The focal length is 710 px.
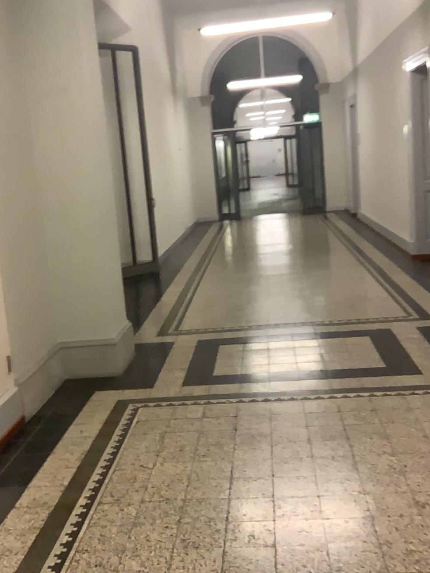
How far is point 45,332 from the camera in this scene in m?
4.96

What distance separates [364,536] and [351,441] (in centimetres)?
94

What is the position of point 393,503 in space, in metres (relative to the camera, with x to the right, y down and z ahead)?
(0.76, 0.92, 3.06)

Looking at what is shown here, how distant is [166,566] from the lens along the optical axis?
270 cm

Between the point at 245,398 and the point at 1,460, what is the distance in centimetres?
153

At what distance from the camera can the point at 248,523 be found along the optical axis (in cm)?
297

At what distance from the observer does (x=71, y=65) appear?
16.0ft

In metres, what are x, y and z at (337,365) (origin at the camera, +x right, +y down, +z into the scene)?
(0.85, 0.55, 4.93)

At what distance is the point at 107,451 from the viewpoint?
3.79 m

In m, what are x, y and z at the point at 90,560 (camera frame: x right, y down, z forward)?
(-0.48, 1.06, 2.77)

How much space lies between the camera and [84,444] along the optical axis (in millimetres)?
3906

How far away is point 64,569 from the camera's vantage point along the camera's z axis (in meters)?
2.72

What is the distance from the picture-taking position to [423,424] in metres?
3.86

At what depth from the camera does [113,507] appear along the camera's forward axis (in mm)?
3181

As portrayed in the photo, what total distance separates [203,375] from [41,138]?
1987 mm
